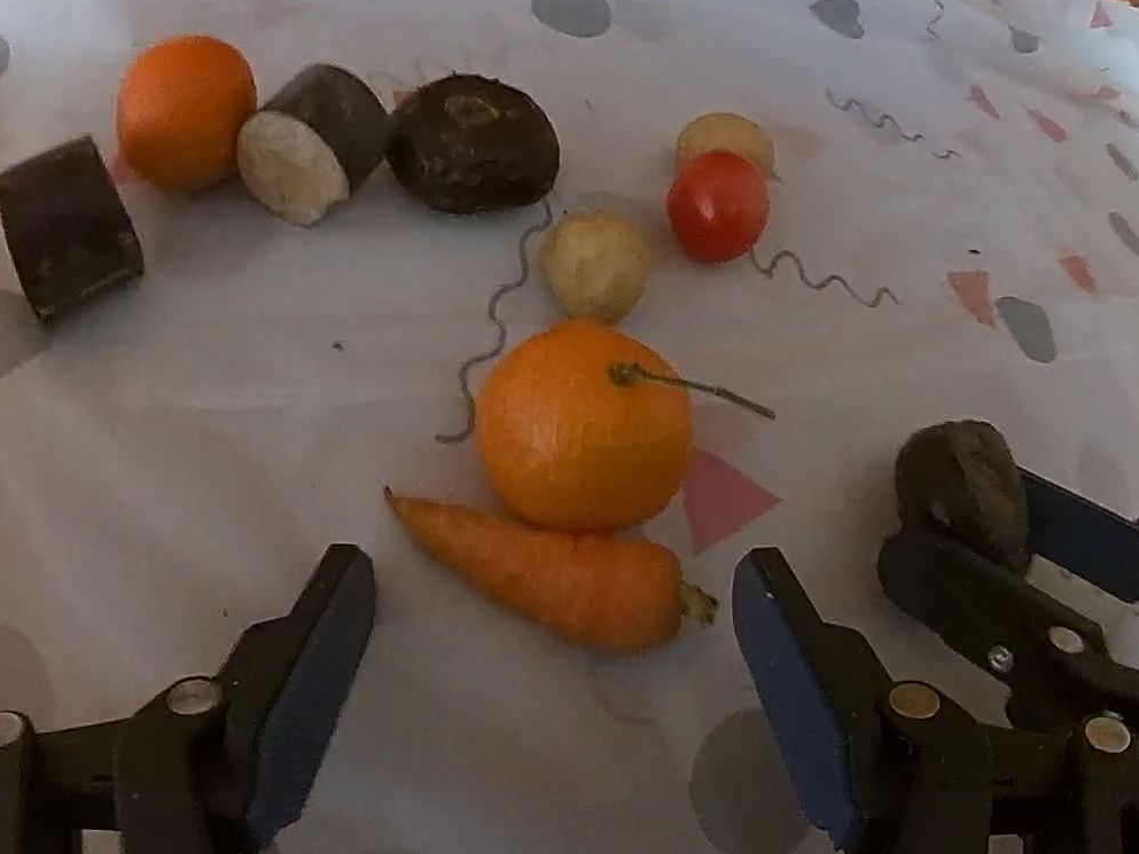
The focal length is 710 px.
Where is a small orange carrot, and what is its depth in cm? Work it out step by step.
Pixel: (593, 587)
Edges: (431, 555), (714, 612)
Size in pixels = sqrt((714 - 431)**2 + (612 - 555)**2) = 289 px
Physical size ~ 5.2 cm
Depth = focal length * physical size / size in pixels = 710 * 5.2 / 289 = 12.8 cm
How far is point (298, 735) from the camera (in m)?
0.07
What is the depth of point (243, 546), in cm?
11.8
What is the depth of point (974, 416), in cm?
18.0
